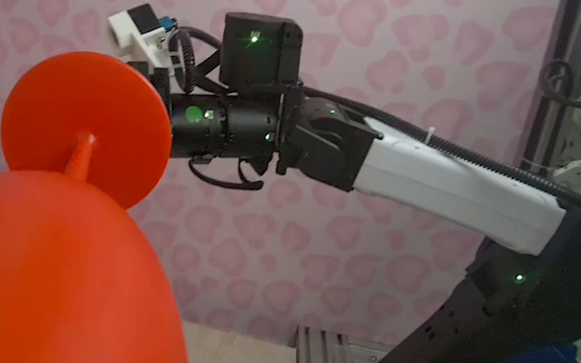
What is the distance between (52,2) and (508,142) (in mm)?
772

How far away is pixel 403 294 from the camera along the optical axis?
91.7cm

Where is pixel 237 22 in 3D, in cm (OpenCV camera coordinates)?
(-4.7, -12.7, 38.8)

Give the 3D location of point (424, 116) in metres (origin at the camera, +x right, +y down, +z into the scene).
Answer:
(0.200, -0.102, 0.806)

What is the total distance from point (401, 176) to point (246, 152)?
13.4 cm

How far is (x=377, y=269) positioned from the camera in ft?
2.957

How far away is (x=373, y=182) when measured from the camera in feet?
1.419

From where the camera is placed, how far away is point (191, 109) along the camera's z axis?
39.4 cm

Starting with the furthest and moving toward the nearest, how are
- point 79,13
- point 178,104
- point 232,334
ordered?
point 232,334, point 79,13, point 178,104

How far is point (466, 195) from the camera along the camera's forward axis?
444 mm

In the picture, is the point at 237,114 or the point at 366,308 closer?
the point at 237,114

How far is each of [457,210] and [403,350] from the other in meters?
0.180

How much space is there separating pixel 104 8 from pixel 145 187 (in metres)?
0.677

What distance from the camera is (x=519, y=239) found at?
17.96 inches

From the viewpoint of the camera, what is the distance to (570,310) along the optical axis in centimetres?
46.3

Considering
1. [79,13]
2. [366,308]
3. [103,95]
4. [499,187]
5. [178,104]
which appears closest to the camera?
[103,95]

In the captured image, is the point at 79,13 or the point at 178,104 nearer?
the point at 178,104

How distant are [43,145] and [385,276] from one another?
80.9 centimetres

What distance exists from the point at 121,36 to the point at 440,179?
302 millimetres

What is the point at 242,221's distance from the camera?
2.850 ft

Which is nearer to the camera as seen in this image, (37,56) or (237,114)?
(237,114)

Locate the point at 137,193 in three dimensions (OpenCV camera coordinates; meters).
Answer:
(-0.056, 0.004, 0.163)

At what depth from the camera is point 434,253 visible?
0.892 meters
